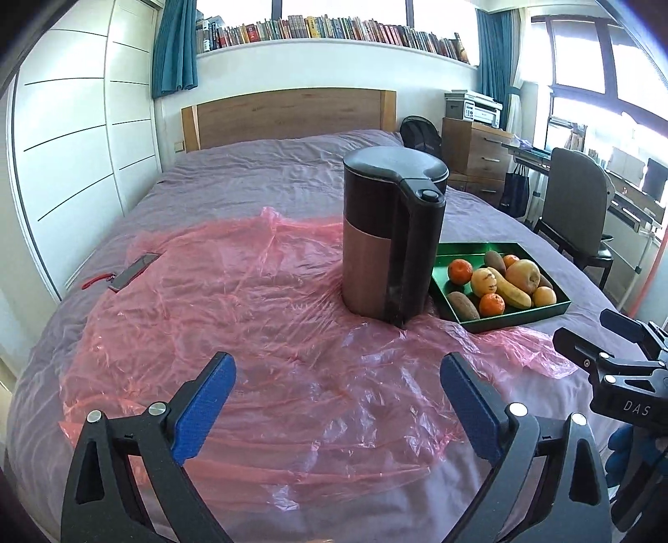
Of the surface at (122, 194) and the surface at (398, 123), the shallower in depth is the surface at (122, 194).
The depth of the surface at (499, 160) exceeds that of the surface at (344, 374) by 1.25m.
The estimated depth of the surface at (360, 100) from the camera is 1.49m.
